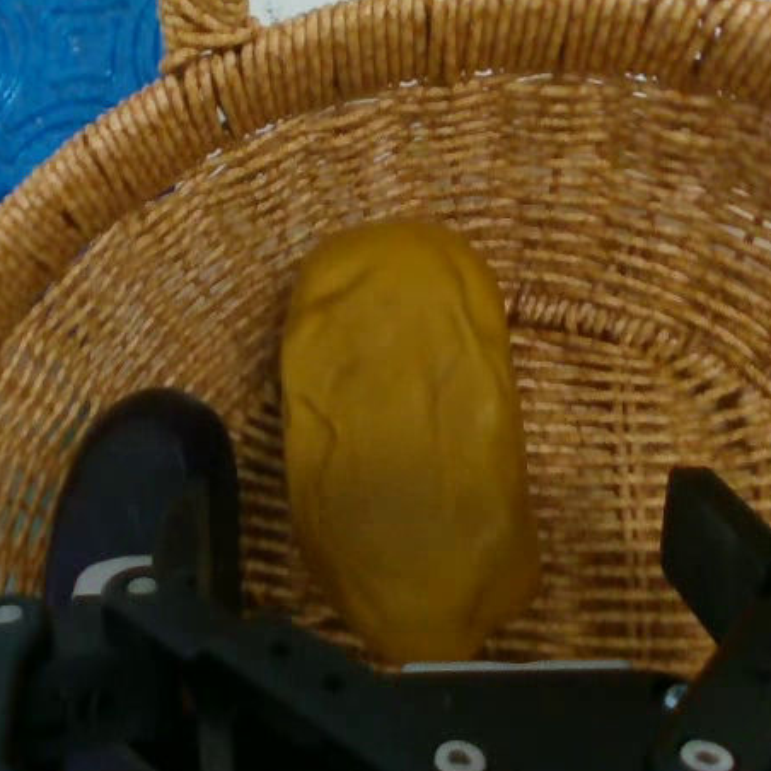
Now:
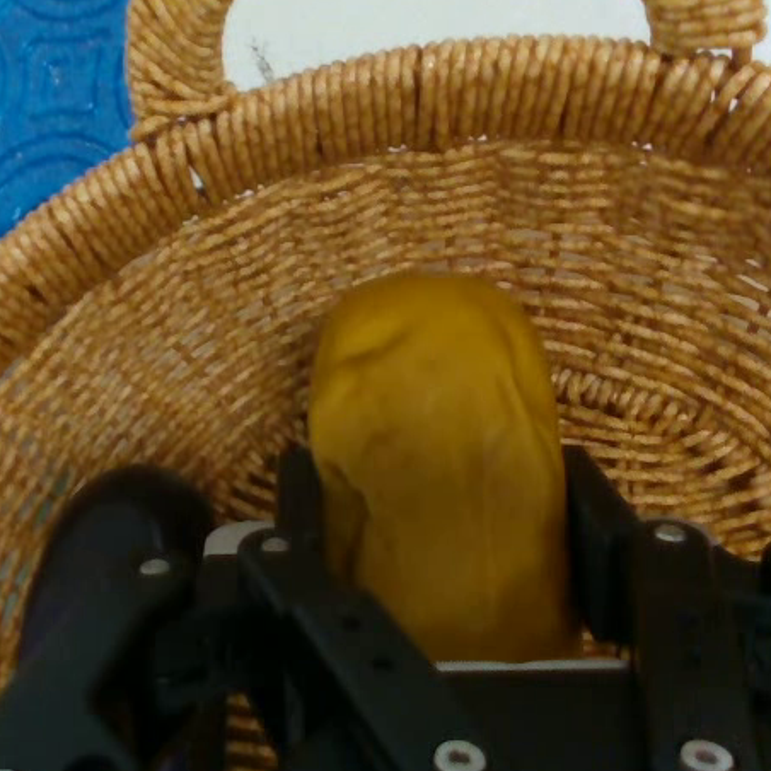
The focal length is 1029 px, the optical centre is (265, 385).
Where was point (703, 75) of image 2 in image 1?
[690, 4]
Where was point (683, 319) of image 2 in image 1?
[674, 249]
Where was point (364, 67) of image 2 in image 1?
[379, 1]
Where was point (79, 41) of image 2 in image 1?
[98, 12]
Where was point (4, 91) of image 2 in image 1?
[24, 60]
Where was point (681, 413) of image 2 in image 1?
[672, 339]
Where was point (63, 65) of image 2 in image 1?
[83, 34]
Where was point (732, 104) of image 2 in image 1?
[716, 32]
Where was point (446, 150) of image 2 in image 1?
[453, 84]
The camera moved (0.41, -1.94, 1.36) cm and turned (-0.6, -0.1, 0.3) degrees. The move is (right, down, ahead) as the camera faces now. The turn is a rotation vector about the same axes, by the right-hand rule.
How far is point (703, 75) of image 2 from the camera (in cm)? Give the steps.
Match in image 1: (690, 4)
Lens distortion: small
With the camera's turn undone = (690, 4) rotated by (0.6, 0.1, -0.3) degrees = (692, -11)
Shift in y = -11 − 75 = -86 px
Pixels from centre = -11 − 385 = -396 px
Depth = (focal length × move down − pixels from centre × move ahead) ÷ shift = (1029 × (-1.94) − (-396) × 1.36) ÷ (-86) = (-1996.26 − (-538.56)) ÷ (-86) = -1457.7 ÷ (-86) = 16.9 cm
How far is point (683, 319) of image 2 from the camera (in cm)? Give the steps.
Match in image 1: (674, 249)
Lens distortion: small
With the camera's turn undone = (674, 249) rotated by (0.6, 0.1, -0.3) degrees = (676, 236)
Shift in y = 236 − 319 = -83 px
Pixels from centre = 236 − 385 = -149 px
Depth = (focal length × move down − pixels from centre × move ahead) ÷ shift = (1029 × (-1.94) − (-149) × 1.36) ÷ (-83) = (-1996.26 − (-202.64)) ÷ (-83) = -1793.62 ÷ (-83) = 21.6 cm
